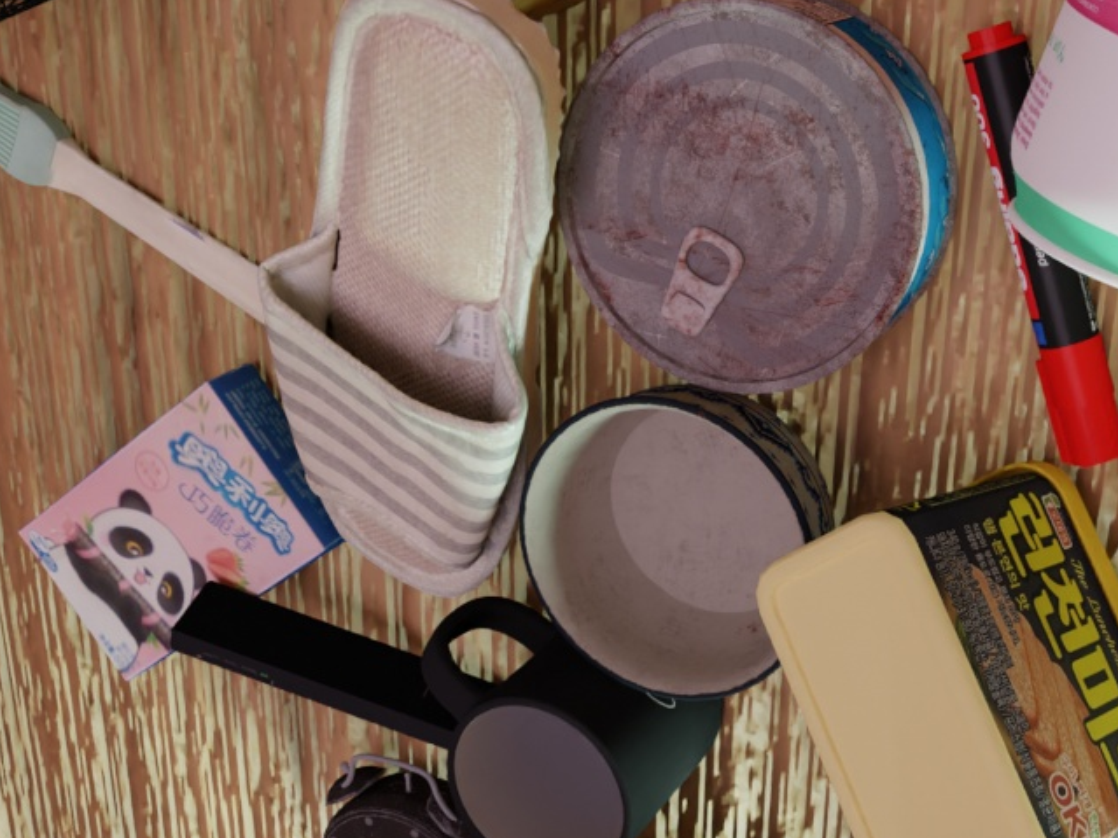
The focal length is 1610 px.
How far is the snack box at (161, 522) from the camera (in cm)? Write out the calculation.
Edge pixels: (51, 582), (288, 429)
Physical size ≈ 12.6 cm
Size in the image = sqrt((288 - 51)^2 + (582 - 429)^2) = 282 px
Distance = focal length * physical size / size in the image = 1610 * 12.6 / 282 = 71.9 cm
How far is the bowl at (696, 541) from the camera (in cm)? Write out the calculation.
Edge pixels: (519, 526), (834, 526)
Physical size ≈ 11.6 cm
Size in the image = 834 - 519 = 315 px
Distance = focal length * physical size / size in the image = 1610 * 11.6 / 315 = 59.3 cm
